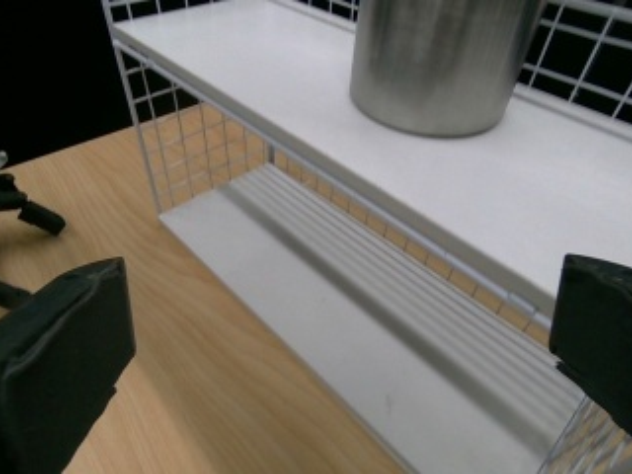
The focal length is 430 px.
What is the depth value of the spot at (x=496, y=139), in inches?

8.7 in

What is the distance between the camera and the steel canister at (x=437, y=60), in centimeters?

19.3 cm

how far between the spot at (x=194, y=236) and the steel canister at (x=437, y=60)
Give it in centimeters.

30.1 cm

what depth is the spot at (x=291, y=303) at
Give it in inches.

14.6 in

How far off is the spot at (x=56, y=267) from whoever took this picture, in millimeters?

405 mm

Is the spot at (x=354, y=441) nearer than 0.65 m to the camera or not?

yes

